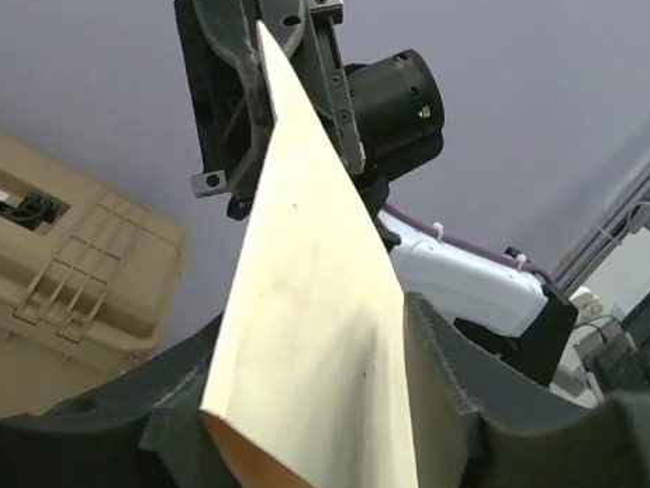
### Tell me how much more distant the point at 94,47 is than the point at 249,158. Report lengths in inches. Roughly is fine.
18 inches

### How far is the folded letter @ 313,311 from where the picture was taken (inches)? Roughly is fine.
5 inches

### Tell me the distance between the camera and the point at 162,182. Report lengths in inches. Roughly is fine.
29 inches

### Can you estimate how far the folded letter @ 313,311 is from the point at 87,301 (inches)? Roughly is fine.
18 inches

